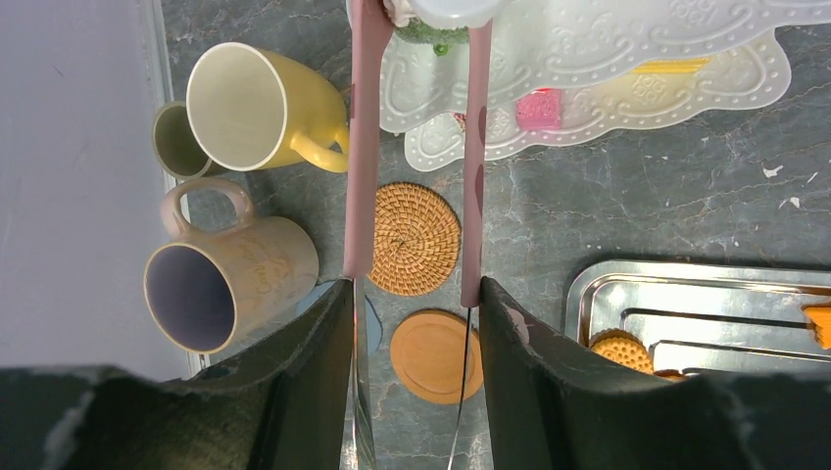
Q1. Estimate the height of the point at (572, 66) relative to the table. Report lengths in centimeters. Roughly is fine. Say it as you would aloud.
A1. Fourteen centimetres.

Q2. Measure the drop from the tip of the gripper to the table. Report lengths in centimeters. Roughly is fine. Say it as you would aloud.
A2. Twenty centimetres.

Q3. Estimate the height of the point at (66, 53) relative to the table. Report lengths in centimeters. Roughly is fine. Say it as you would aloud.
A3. Five centimetres.

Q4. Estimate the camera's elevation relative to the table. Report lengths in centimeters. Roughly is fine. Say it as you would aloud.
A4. Thirty-four centimetres.

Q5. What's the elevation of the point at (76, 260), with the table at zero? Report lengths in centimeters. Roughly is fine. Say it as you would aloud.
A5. Seven centimetres.

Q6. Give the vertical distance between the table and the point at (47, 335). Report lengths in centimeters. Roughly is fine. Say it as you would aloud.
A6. Ten centimetres.

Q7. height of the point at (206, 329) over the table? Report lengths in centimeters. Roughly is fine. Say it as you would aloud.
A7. Ten centimetres.

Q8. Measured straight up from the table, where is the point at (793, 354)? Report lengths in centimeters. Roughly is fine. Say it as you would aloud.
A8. Zero centimetres.

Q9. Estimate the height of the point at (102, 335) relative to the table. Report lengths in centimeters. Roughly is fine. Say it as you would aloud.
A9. Six centimetres.

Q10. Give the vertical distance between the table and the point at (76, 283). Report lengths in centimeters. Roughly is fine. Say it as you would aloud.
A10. Seven centimetres.

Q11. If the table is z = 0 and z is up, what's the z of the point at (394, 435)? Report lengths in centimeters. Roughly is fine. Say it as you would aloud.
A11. Zero centimetres.

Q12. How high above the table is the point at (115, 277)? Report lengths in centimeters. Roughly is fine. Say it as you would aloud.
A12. Four centimetres.

